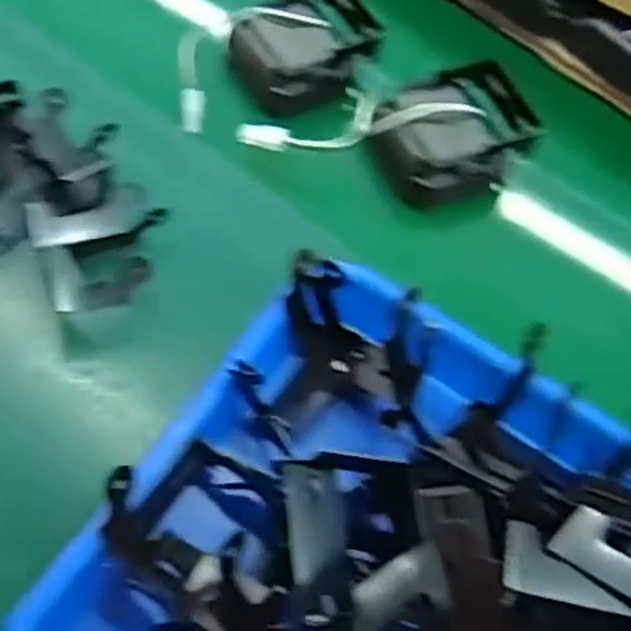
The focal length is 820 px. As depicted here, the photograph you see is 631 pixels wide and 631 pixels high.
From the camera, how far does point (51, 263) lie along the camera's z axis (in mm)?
422

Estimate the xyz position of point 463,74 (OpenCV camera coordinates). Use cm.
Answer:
(8.6, -14.6, 50.3)

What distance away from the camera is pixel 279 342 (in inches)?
15.34

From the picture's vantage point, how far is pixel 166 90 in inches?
19.90

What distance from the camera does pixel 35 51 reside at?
507 mm

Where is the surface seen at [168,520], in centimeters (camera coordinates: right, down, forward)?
(-6.7, 9.0, 36.1)

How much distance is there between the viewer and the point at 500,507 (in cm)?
34.0

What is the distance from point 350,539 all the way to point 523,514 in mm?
69

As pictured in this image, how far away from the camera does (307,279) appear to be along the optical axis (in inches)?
15.42

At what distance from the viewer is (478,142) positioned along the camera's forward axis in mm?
479

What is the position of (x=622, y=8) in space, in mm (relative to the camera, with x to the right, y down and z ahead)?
(178, -183, 508)

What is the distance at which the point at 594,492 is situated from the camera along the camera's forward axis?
1.107 feet

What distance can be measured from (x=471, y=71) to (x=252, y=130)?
5.42 inches

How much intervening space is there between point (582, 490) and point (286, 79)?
28.6 centimetres

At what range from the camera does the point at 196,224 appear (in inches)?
19.41

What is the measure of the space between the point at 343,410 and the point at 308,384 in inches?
0.81
